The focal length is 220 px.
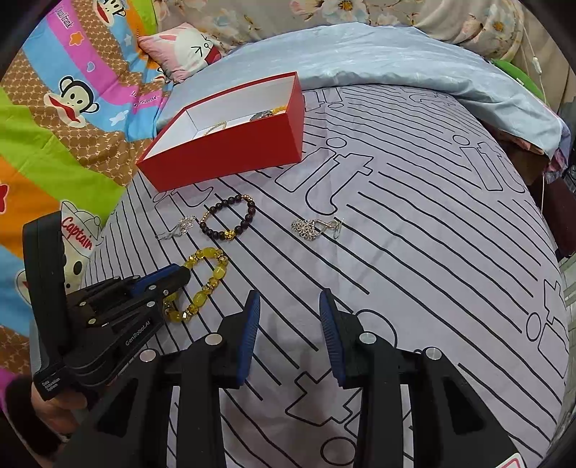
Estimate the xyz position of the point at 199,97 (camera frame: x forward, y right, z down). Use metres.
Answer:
(0.432, -0.220, -0.356)

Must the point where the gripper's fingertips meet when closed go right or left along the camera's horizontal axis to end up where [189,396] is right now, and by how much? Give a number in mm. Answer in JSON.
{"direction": "left", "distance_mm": 31}

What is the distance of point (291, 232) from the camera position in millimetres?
202

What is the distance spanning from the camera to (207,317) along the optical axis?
17.7 centimetres

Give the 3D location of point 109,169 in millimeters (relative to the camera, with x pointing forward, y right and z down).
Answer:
(393, -440, -178)

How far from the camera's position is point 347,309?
0.15m

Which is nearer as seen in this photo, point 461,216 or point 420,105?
point 461,216

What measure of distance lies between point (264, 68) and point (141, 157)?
40.2cm

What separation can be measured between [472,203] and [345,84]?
33.2 cm

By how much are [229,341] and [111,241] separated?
1.091 ft

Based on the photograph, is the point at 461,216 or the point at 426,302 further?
the point at 461,216

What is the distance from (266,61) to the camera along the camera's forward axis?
19.41 inches

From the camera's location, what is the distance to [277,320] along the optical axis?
0.16 m

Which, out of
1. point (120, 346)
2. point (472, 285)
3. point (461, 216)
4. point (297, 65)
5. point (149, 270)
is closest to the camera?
point (120, 346)

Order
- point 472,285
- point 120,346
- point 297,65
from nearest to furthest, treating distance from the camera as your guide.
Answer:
point 120,346, point 472,285, point 297,65

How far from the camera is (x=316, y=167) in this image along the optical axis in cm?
23.5

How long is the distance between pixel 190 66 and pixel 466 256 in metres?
1.12

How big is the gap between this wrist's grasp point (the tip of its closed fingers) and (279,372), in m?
0.06

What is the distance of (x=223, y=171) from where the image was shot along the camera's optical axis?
263 mm

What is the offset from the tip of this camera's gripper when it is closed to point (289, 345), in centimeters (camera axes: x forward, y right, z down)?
(2.1, -0.1, 3.8)

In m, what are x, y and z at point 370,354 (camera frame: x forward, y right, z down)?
(0.069, 0.029, 0.040)

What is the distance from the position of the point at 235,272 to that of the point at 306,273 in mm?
64

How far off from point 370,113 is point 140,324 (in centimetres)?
36.4

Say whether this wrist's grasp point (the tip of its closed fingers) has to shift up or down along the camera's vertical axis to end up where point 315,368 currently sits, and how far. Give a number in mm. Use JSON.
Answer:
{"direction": "down", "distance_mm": 51}

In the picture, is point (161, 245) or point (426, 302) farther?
point (161, 245)

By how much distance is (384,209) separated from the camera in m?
0.19

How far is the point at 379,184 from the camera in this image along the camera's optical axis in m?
0.20
